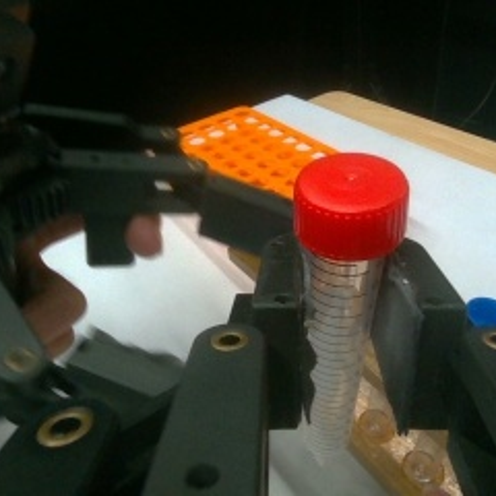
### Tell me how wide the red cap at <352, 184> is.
about 1.8 centimetres

